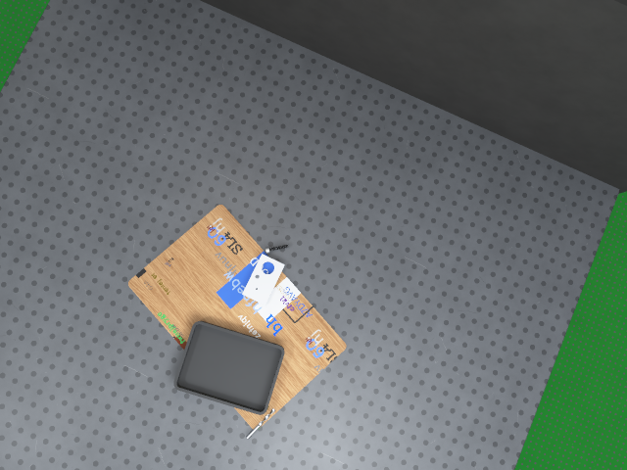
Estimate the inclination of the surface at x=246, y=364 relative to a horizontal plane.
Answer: 0°.
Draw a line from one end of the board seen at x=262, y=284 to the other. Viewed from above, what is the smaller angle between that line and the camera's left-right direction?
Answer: 65°.
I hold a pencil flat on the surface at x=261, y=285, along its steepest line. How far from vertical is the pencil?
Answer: 88°.
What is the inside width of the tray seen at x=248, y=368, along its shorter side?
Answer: 12 cm.
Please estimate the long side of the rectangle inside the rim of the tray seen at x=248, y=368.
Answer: 17 cm.
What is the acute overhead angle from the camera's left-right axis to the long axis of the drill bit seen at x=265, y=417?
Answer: 45°.
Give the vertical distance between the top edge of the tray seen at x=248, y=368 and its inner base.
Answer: 2 cm.
